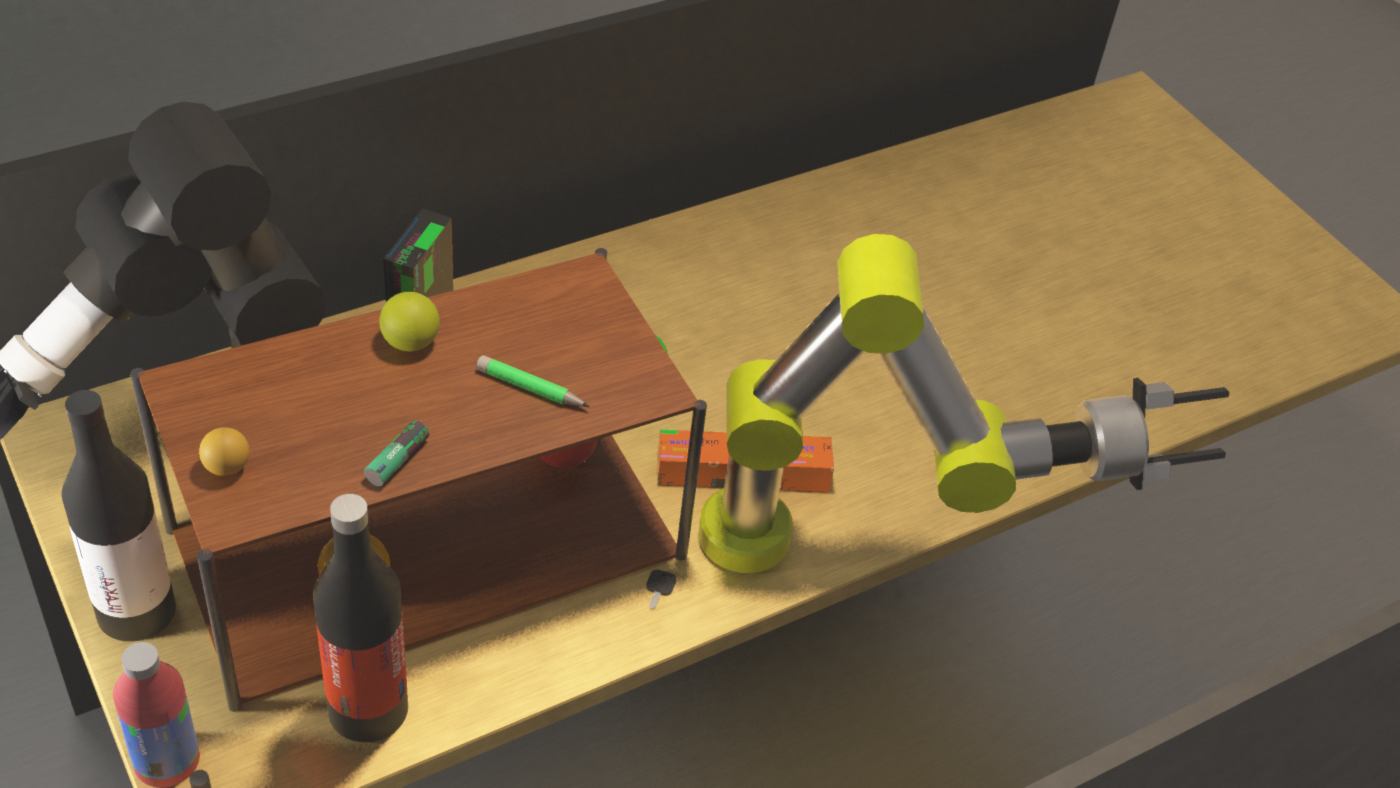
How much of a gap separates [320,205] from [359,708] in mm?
676

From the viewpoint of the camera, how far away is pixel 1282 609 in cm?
272.0

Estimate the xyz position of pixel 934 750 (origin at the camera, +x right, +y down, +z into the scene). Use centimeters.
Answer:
(34.1, 51.8, 248.4)

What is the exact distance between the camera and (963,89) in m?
2.453

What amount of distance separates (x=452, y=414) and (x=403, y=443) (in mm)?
72

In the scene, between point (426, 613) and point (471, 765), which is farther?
point (471, 765)

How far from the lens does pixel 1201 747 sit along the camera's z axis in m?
1.589

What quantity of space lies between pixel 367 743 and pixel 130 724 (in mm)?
224

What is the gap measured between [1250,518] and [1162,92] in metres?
0.794

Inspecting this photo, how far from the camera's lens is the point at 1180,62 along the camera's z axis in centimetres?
375.4

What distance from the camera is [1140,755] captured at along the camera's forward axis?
1513 millimetres

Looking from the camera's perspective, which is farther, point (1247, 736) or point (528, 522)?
point (528, 522)

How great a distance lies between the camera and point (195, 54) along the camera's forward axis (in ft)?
11.382

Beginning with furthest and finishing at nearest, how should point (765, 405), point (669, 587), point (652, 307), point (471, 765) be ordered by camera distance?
point (471, 765), point (652, 307), point (669, 587), point (765, 405)

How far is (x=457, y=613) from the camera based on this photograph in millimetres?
1715

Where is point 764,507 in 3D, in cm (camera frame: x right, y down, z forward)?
(6.6, 11.6, 174.3)

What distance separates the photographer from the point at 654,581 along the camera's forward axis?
176.7cm
